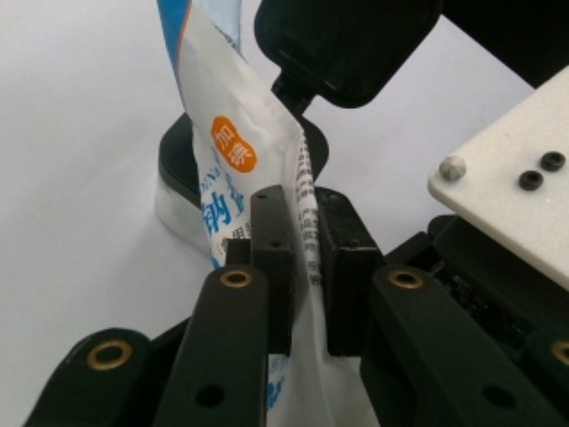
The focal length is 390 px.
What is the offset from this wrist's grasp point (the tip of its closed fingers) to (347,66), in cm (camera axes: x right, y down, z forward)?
(2.9, -7.4, 8.1)

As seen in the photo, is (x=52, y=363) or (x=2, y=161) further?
(x=2, y=161)

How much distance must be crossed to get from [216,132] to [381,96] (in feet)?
0.850

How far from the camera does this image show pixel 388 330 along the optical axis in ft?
0.222

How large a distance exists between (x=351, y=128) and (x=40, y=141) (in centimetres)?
23.2

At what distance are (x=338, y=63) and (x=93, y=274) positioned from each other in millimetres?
182

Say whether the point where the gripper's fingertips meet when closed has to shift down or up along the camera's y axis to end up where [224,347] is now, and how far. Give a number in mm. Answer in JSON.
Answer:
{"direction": "down", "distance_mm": 18}

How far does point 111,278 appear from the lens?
22.6 centimetres

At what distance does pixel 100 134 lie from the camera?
25.4 cm

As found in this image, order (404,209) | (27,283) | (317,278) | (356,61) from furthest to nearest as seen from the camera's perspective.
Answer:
(404,209) > (27,283) > (356,61) > (317,278)

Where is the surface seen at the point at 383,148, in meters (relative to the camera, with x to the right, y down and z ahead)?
(0.082, -0.055, 0.331)

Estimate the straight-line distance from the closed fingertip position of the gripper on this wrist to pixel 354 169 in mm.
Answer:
212

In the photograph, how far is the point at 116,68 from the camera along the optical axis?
275 millimetres

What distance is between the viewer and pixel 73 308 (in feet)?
0.701

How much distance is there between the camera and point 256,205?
100 millimetres

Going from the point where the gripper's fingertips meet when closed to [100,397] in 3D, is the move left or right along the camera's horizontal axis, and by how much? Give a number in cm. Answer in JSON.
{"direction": "left", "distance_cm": 2.6}

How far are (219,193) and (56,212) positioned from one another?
0.141 metres

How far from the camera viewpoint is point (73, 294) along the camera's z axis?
0.709 ft

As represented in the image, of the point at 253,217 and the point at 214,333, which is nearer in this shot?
the point at 214,333

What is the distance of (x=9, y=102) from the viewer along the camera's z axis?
241 millimetres

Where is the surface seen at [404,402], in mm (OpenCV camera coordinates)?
(20, 32, 67)

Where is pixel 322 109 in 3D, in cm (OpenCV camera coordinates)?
(3.1, -8.7, 32.4)

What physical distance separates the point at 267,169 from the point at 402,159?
0.241 meters

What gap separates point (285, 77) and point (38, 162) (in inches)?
6.47

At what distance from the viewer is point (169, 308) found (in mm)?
231

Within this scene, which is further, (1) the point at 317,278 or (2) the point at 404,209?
(2) the point at 404,209

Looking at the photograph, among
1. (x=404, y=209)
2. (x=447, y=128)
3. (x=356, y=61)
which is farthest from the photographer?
(x=447, y=128)
